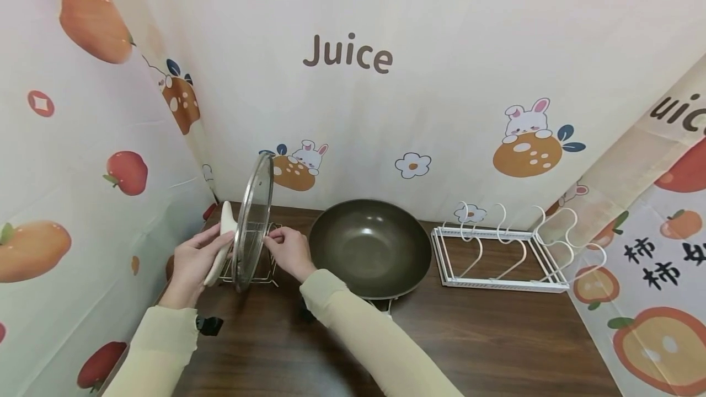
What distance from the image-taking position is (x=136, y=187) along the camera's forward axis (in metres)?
0.534

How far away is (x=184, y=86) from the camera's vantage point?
566 mm

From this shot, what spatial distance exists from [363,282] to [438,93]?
46.4cm

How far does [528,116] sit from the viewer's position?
1.726 feet

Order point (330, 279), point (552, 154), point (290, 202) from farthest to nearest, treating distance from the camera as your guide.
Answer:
point (290, 202), point (552, 154), point (330, 279)

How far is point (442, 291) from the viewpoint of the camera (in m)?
0.644

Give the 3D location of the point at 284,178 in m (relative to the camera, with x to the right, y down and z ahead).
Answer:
(-0.182, -0.062, 0.684)

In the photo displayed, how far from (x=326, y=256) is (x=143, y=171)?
45.1 cm

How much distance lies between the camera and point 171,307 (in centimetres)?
37.7

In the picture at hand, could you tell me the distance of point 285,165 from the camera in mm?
659

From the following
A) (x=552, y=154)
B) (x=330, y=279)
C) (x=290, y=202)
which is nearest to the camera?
(x=330, y=279)

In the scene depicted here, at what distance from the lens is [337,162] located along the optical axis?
0.640 metres

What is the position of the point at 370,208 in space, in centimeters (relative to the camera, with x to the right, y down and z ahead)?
(4.7, 2.9, 68.8)

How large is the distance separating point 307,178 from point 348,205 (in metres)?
0.134

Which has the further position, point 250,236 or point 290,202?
point 290,202

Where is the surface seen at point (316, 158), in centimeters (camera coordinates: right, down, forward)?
(-8.7, -10.9, 61.9)

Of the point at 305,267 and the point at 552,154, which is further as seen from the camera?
the point at 552,154

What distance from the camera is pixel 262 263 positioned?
2.164 ft

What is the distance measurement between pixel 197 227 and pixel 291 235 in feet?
1.283

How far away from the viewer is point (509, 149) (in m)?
0.587

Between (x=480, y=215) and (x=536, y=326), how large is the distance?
32.3 cm

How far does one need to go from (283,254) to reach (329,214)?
0.758ft

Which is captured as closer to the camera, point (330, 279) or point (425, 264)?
point (330, 279)
